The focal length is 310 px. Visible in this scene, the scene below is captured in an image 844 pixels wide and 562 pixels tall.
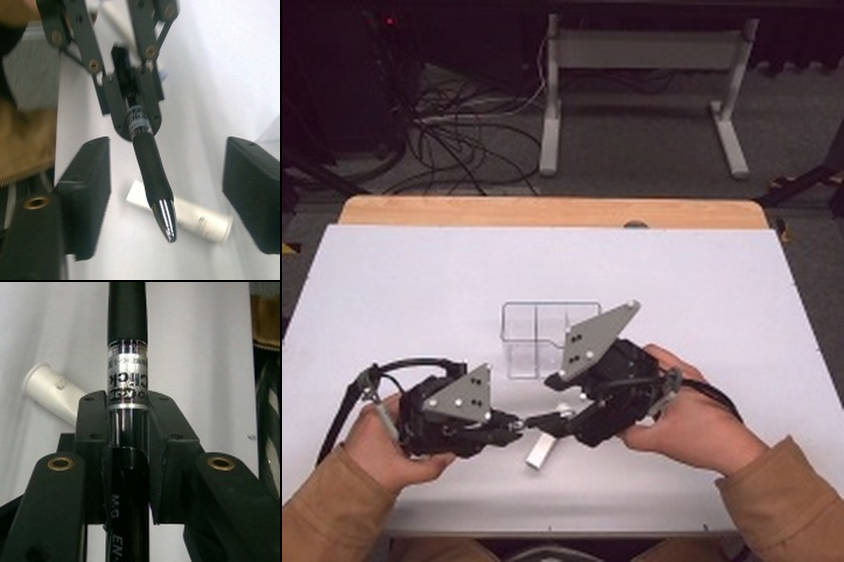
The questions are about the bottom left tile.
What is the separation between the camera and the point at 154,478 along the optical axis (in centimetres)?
8.8

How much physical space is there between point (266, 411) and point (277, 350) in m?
0.057

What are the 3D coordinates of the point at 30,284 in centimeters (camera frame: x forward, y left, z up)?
(25.5, 9.4, 11.8)

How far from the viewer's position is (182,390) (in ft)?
0.725

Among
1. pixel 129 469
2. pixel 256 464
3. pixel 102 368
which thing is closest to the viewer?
pixel 129 469

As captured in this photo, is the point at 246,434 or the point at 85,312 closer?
the point at 246,434

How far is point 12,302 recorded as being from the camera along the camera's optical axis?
24.7cm

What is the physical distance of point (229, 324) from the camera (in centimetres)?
24.4

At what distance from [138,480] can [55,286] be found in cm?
22.3

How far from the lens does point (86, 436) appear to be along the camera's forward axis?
3.21 inches

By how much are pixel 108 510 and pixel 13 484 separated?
0.127 metres

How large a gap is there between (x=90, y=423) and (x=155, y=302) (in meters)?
0.191

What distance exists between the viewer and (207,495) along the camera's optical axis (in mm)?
69

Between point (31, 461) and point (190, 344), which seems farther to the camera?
point (190, 344)

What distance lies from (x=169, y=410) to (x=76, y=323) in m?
0.172

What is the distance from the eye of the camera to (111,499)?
8.7 centimetres

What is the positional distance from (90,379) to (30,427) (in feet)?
0.182

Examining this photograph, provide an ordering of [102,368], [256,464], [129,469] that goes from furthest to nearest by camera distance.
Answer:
[102,368]
[256,464]
[129,469]

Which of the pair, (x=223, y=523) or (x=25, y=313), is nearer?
(x=223, y=523)

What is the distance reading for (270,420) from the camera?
0.800 feet

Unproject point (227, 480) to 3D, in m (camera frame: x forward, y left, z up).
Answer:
(0.071, -0.019, -0.013)

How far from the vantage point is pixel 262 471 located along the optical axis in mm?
229

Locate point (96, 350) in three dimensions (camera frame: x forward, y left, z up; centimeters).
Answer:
(23.2, 3.4, 5.4)
